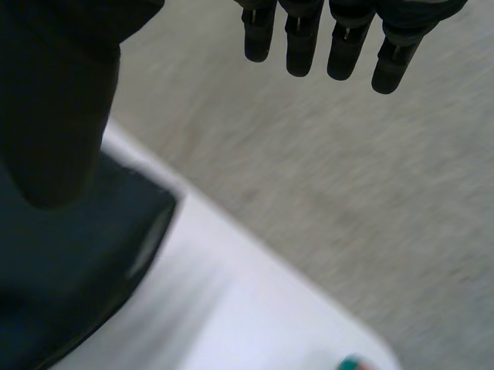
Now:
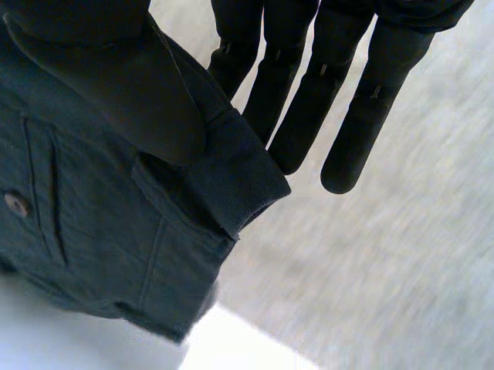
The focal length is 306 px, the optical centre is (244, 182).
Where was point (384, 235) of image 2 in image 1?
[446, 197]
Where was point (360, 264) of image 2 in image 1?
[414, 223]
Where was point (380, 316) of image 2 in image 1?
[426, 275]
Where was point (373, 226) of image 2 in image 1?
[437, 186]
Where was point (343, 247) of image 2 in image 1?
[399, 203]
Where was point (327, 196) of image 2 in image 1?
[393, 149]
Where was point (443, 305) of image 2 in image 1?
out of view
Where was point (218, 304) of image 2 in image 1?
[265, 241]
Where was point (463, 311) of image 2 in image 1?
out of view
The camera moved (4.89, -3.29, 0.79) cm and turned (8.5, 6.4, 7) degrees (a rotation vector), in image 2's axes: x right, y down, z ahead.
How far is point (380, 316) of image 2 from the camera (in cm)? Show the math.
Match in image 1: (426, 275)
Lens distortion: small
Without the rotation = (426, 275) rotated by (-8.5, -6.4, -7) degrees = (403, 299)
Shift in x = 403 - 380 = 23 px
Pixels from centre = 403 - 244 = 159 px
Depth = (focal length × move right - pixels from centre × move ahead) / shift = (306 × 4.89 - 159 × 0.79) / 23 = (1496.34 - 125.61) / 23 = 1370.73 / 23 = 59.6 cm
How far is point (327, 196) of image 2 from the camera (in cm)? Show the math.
Match in image 1: (393, 149)
Lens distortion: small
Without the rotation = (393, 149) rotated by (-8.5, -6.4, -7) degrees = (350, 180)
Shift in x = 350 - 327 = 23 px
Pixels from centre = 350 - 244 = 106 px
Depth = (focal length × move right - pixels from centre × move ahead) / shift = (306 × 4.89 - 106 × 0.79) / 23 = (1496.34 - 83.74) / 23 = 1412.6 / 23 = 61.4 cm
